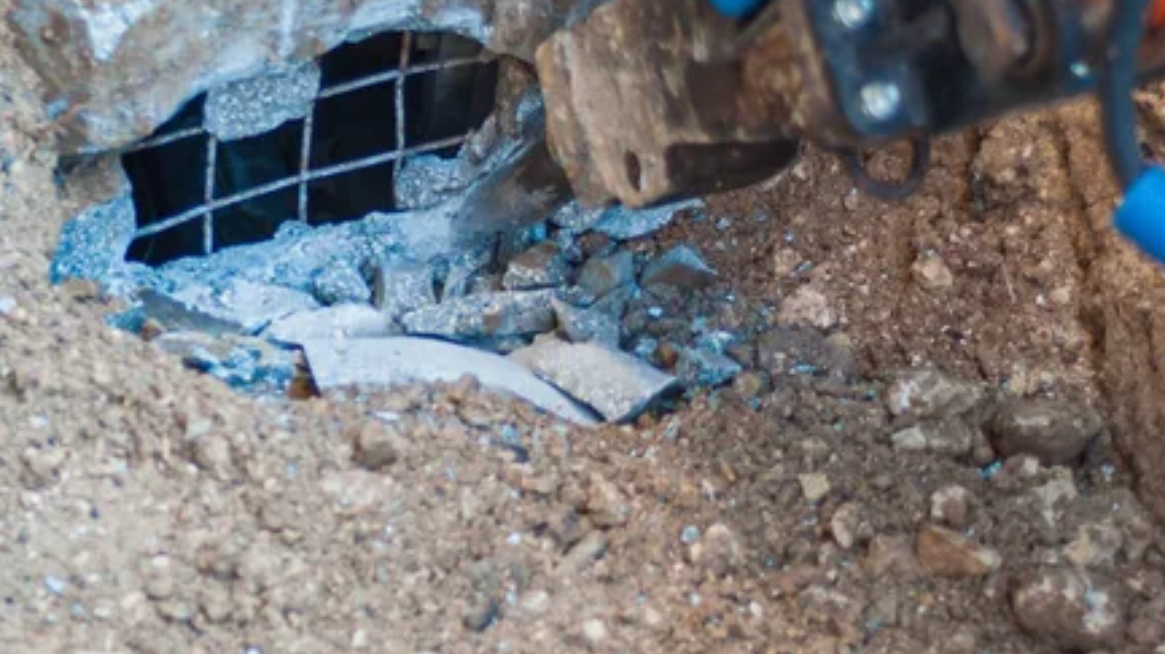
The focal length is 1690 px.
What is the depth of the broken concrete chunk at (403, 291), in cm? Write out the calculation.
Edge pixels: (372, 292), (435, 292)
True size: about 9.2 cm
Size in the image = 435 - 372 = 63 px
Distance from the camera = focal length * true size / size in the image = 1690 * 9.2 / 63 = 246.8 cm
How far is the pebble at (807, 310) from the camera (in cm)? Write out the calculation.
Edge pixels: (777, 316), (838, 316)
True size: about 8.2 cm
Size in the image = 838 - 777 = 61 px
Distance from the camera = focal length * true size / size in the image = 1690 * 8.2 / 61 = 227.2 cm
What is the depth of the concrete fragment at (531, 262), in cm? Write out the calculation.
Edge pixels: (505, 267), (569, 267)
True size: about 9.4 cm
Size in the image = 569 - 505 = 64 px
Distance from the camera = focal length * true size / size in the image = 1690 * 9.4 / 64 = 248.2 cm
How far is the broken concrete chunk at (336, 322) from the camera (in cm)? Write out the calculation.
Edge pixels: (266, 330), (389, 317)
True size: about 16.8 cm
Size in the image = sqrt((389 - 266)^2 + (330 - 317)^2) = 124 px
Distance from the camera = focal length * true size / size in the image = 1690 * 16.8 / 124 = 229.0 cm
